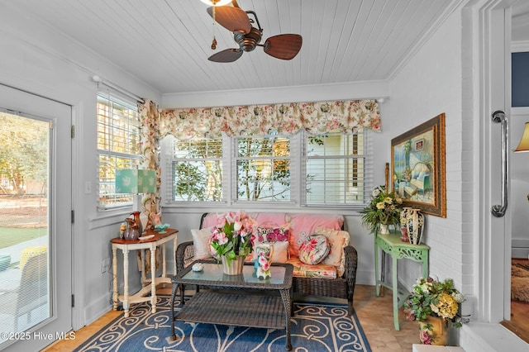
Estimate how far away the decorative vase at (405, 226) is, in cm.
266.2
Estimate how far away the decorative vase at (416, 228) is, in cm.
253.5
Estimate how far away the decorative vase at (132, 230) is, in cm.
285.5
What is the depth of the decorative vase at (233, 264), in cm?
246.1
